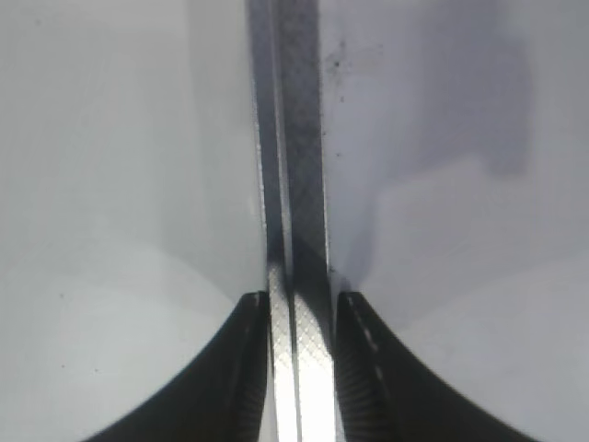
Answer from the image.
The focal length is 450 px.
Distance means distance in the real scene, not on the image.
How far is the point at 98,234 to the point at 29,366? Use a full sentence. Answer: A straight line from the point at 98,234 to the point at 29,366 would be 41 mm long.
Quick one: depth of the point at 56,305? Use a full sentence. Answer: From the viewpoint of this photo, the point at 56,305 is 113 mm away.
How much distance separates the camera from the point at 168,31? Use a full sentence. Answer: Along the camera's viewing axis, the point at 168,31 is 100 mm out.
